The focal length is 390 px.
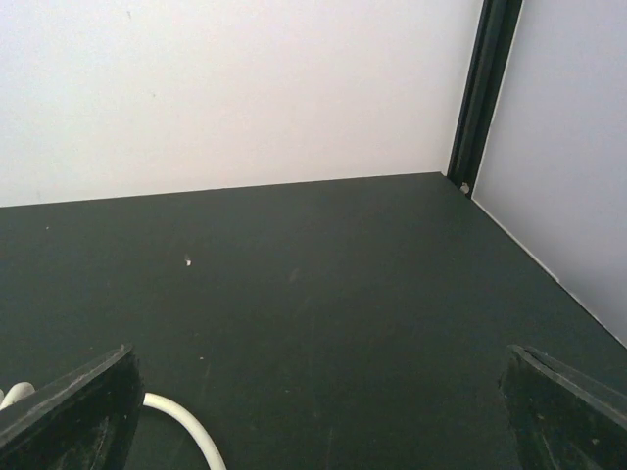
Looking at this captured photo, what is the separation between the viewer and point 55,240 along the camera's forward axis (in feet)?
1.254

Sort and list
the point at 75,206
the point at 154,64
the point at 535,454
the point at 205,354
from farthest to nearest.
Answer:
1. the point at 75,206
2. the point at 154,64
3. the point at 205,354
4. the point at 535,454

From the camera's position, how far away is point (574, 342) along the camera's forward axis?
0.885ft

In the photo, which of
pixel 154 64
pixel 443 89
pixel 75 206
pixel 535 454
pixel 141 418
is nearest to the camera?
pixel 535 454

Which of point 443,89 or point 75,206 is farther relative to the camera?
point 443,89

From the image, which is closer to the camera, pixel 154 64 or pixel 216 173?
pixel 154 64

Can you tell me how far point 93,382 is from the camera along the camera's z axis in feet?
0.252

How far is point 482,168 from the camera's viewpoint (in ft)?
1.650

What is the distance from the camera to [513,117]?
434 millimetres

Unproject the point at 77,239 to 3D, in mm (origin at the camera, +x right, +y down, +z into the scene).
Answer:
(-234, 3, 383)

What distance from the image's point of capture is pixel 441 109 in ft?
1.602

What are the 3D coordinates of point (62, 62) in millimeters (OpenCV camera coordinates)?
(-258, -181, 395)

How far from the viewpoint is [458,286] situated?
1.052 feet

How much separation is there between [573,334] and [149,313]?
0.317 metres

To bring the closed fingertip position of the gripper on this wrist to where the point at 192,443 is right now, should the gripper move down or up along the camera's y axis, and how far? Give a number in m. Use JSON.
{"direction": "down", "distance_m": 0.082}

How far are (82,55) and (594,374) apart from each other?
20.71 inches

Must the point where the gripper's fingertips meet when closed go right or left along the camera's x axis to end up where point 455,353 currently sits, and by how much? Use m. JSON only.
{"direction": "right", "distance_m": 0.097}

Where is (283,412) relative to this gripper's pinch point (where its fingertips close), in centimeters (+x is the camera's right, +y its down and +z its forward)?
(-1.8, 7.2, 13.2)

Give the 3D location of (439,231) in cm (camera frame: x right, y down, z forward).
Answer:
(13.2, -0.5, 39.0)

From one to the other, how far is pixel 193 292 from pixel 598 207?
1.179ft

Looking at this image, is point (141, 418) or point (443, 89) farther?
point (443, 89)

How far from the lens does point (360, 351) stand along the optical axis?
0.870 ft

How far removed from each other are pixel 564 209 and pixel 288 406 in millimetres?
325

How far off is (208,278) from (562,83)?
0.378 m

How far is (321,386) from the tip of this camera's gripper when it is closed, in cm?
15.9

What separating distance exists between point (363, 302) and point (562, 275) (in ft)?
0.730

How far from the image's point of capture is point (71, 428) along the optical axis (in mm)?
69
